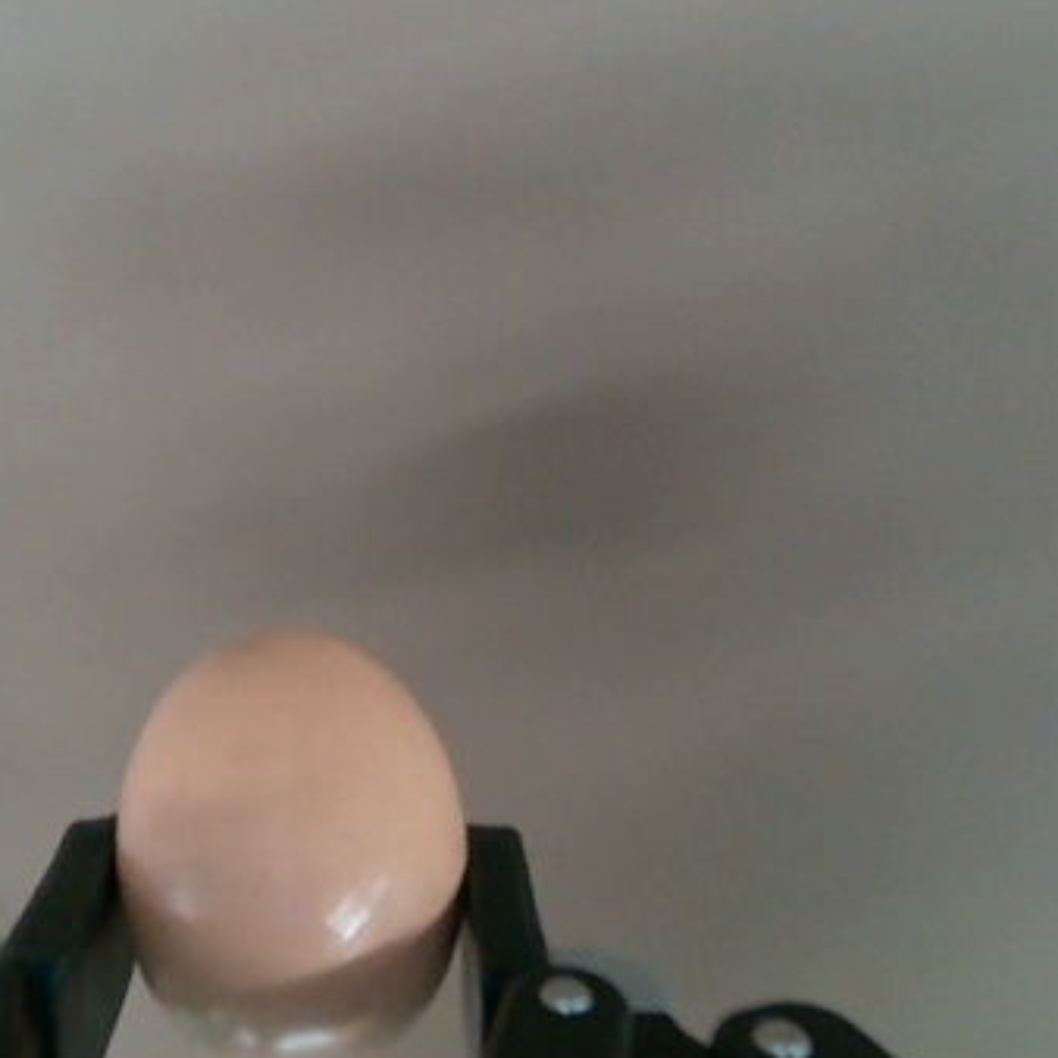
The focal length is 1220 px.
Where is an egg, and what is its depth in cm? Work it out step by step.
Location: (292, 824)
Edges: (124, 885), (465, 836)
Span in pixels = √((465 - 124)² + (885 - 836)²) = 345 px
Actual span ≈ 4.2 cm
Distance from the camera = focal length · actual span / span in pixels = 1220 · 4.2 / 345 = 14.9 cm
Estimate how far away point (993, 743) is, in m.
0.36
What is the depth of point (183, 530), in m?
0.30
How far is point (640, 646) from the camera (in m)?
0.33
